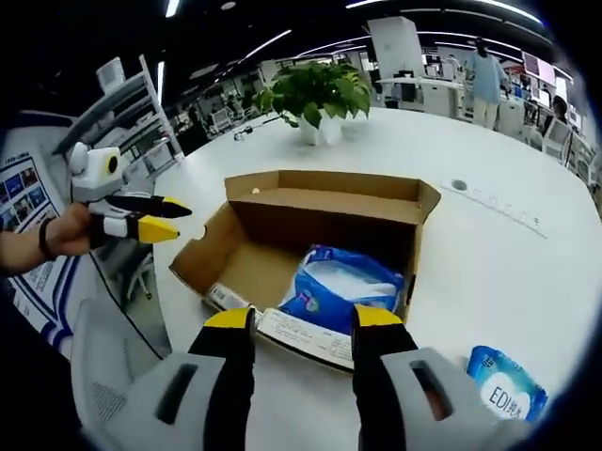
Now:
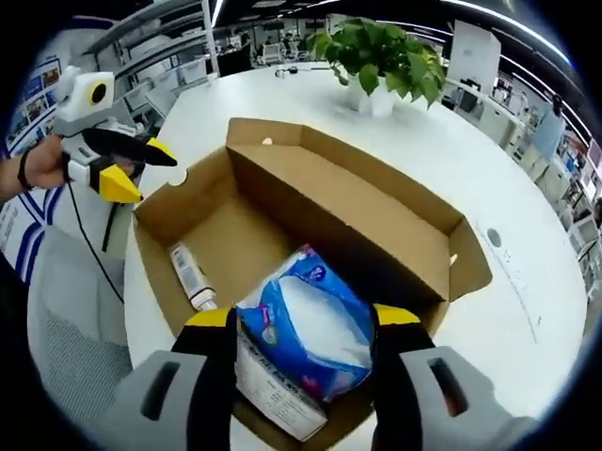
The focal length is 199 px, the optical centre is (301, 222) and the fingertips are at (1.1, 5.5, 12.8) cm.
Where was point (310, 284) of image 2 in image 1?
[327, 259]
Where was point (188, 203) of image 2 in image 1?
[211, 254]
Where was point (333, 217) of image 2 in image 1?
[324, 212]
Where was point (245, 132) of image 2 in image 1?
[238, 187]
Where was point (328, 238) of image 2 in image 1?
[325, 234]
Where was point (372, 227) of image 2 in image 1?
[352, 210]
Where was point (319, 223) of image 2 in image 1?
[316, 227]
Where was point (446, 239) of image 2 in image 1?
[414, 203]
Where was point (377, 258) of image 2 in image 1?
[363, 225]
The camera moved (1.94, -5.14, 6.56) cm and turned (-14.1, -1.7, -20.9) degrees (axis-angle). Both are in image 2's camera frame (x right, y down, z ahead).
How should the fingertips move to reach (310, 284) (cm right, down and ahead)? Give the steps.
In image 1: (327, 259)
Lens distortion: small
Without the rotation = (327, 259) rotated by (14.1, 1.7, 20.9) degrees = (326, 218)
Shift in y = 218 - 284 = -66 px
Pixels from centre = 218 - 222 = -4 px
Depth = (focal length * move down - pixels from centre * move ahead) / shift = (199 * (-5.14) - (-4) * 6.56) / (-66) = (-1022.86 - (-26.24)) / (-66) = -996.62 / (-66) = 15.1 cm
Right of the camera = (x - centre x) * depth / focal length = (310 - 301) * 15.1 / 199 = 0.7 cm
Down from the camera = (y - centre y) * depth / focal length = (284 - 222) * 15.1 / 199 = 4.7 cm
From the fingertips = (right, down, depth) - fingertips = (0.7, 4.7, 15.1) - (1.1, 5.5, 12.8) = (-0.4, -0.8, 2.3) cm
If I closed now, would that point be between the fingertips? no
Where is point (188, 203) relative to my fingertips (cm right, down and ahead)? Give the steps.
In image 1: (211, 254)
Lens distortion: too large to triangulate
Estimated depth ≈ 23.0 cm
Right of the camera ≈ -14.8 cm
Down from the camera ≈ -2.6 cm
From the fingertips = (right, down, depth) - fingertips = (-14.8, -2.6, 23.0) - (1.1, 5.5, 12.8) = (-15.9, -8.1, 10.2) cm
If I closed now, would that point be between the fingertips? no
